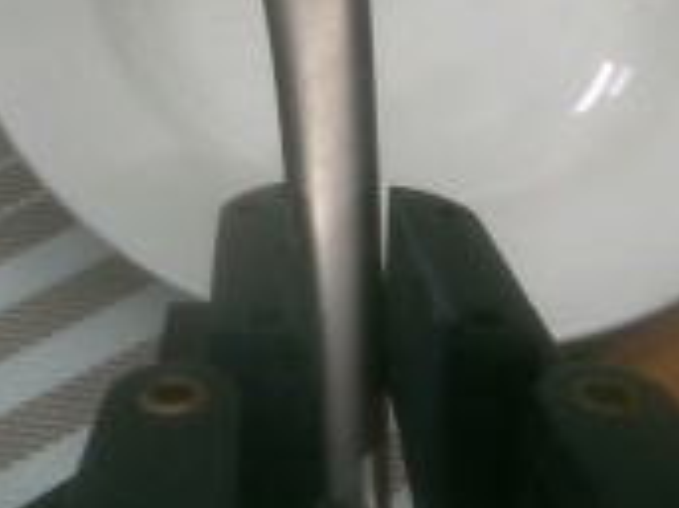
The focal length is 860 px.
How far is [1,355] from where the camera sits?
19.0cm

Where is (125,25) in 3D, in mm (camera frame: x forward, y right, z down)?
(202, -52, -55)

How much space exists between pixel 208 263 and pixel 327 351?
0.08 meters

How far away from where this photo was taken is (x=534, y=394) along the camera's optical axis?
0.245 ft

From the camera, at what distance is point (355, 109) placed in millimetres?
98

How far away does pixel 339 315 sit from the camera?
0.308ft

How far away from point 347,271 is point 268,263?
0.01m

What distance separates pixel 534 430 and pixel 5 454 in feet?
0.46

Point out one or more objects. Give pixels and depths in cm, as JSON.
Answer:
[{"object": "white deep plate", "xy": [585, 9], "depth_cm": 23.0}]

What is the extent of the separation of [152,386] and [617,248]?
133mm

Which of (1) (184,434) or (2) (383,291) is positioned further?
(2) (383,291)

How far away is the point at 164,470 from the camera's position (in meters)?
0.06

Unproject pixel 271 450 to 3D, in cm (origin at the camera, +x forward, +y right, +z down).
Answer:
(7.8, -0.6, 1.8)

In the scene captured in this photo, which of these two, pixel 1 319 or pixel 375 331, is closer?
pixel 375 331

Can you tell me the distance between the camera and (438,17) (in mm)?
227

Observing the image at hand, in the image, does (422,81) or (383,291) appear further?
(422,81)

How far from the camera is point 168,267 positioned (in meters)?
0.17

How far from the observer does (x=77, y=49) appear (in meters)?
0.19
